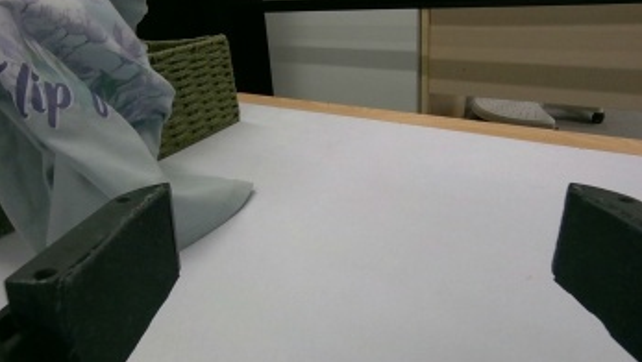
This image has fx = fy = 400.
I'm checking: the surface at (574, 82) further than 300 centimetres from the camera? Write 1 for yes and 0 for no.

0

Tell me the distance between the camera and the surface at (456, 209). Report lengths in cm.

32.6 centimetres

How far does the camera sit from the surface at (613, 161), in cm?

36.9 centimetres

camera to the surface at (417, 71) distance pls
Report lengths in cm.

153.9 centimetres

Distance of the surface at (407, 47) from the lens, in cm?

151.7 centimetres

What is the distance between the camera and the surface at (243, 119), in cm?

58.4 centimetres

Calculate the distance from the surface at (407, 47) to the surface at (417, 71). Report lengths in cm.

9.8 centimetres

